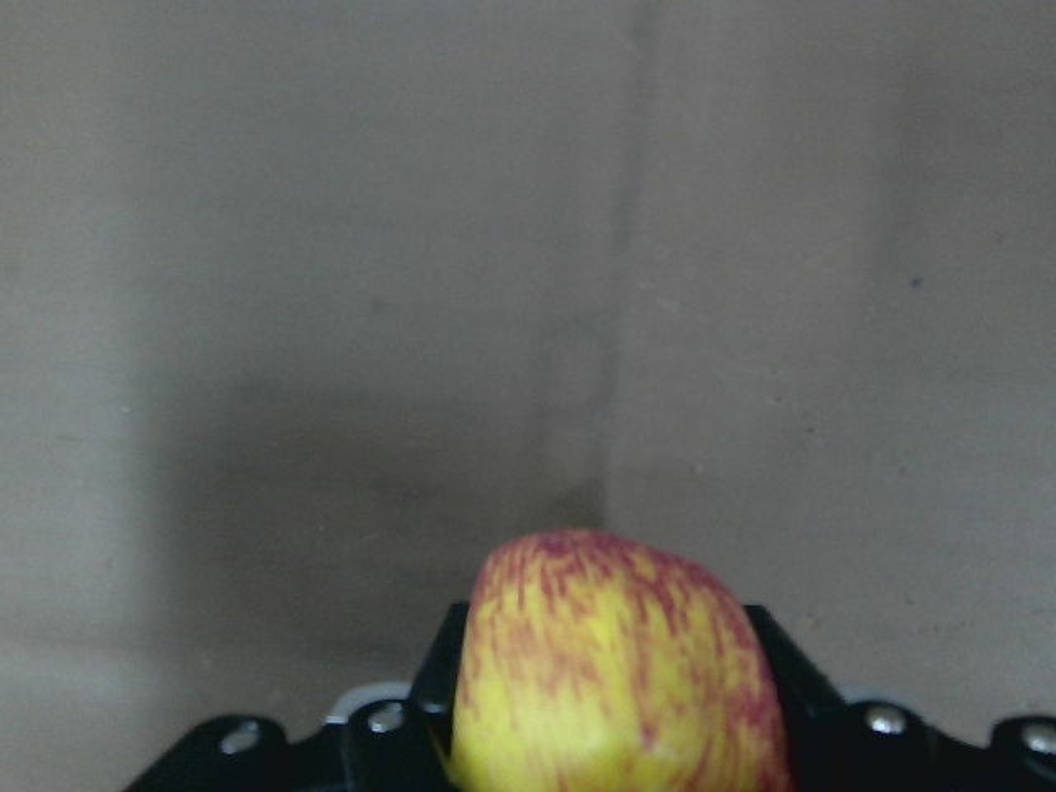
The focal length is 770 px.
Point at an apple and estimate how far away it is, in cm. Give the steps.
Pixel: (614, 675)
Opposite edges: (462, 660), (764, 660)
Size in the image = 764 - 462 = 302 px
Actual size ≈ 4.6 cm
Distance = focal length * actual size / size in the image = 770 * 4.6 / 302 = 11.7 cm
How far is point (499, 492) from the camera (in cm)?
16.6
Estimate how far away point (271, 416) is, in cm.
16.4
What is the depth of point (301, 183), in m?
0.156
